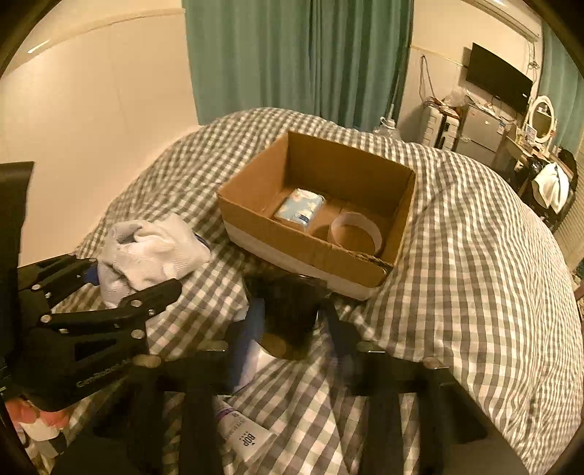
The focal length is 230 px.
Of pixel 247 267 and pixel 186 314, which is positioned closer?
pixel 186 314

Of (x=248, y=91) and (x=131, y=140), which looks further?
(x=248, y=91)

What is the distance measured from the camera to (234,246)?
340 mm

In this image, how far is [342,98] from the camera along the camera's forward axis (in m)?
1.914

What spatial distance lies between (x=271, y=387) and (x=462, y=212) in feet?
1.220

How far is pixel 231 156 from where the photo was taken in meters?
0.404

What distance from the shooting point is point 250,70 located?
1031 mm

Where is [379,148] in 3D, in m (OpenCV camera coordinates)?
(0.186, -0.207, 0.423)

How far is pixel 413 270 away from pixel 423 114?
2.009 metres

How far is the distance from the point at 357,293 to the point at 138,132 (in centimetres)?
79.4

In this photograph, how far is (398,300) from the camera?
229 millimetres

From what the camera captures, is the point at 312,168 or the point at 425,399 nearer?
the point at 425,399

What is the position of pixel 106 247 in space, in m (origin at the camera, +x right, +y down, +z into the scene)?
(-0.133, 0.002, 0.121)

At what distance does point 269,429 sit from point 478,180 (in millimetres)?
531

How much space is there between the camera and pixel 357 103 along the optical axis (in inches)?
75.25

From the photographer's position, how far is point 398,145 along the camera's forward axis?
0.431 meters

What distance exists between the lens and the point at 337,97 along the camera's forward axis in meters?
1.907

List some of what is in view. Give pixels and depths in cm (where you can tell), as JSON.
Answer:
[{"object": "pale blue packet", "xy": [300, 206], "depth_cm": 35.7}, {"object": "white ring", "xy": [356, 234]}, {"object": "dark cup", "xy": [288, 311], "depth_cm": 11.6}, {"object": "tube", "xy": [245, 435], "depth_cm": 12.6}]
